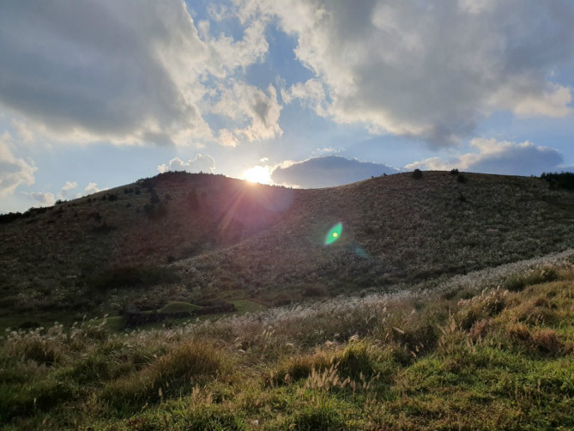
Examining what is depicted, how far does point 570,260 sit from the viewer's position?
51.6 feet

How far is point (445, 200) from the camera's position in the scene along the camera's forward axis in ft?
150

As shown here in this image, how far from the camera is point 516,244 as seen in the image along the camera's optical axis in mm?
31124

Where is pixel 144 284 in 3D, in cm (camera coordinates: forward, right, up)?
(3313, -1461, -710)

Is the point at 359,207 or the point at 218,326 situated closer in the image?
the point at 218,326

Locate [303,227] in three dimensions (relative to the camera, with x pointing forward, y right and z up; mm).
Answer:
(46753, 2352, -1694)

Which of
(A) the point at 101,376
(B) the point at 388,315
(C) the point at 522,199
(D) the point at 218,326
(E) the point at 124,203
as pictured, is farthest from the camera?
(E) the point at 124,203

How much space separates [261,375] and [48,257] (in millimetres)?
49402

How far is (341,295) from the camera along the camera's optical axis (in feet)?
77.1

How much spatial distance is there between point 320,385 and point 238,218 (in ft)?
177

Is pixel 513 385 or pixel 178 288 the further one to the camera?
pixel 178 288

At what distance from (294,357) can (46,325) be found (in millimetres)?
24062

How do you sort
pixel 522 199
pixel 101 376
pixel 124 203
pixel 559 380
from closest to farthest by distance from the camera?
pixel 559 380, pixel 101 376, pixel 522 199, pixel 124 203

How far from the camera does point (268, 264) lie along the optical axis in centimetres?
3668

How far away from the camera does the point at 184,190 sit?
70845 mm

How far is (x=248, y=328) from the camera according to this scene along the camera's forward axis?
10.7 metres

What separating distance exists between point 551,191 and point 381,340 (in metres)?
54.0

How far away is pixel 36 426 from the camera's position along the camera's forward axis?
4599mm

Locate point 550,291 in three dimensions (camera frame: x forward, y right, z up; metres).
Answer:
(9.82, 7.99, -2.31)

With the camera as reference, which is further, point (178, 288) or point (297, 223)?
point (297, 223)

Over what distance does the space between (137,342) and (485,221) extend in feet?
136

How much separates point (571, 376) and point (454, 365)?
5.14ft

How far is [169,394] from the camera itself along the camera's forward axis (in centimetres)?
539
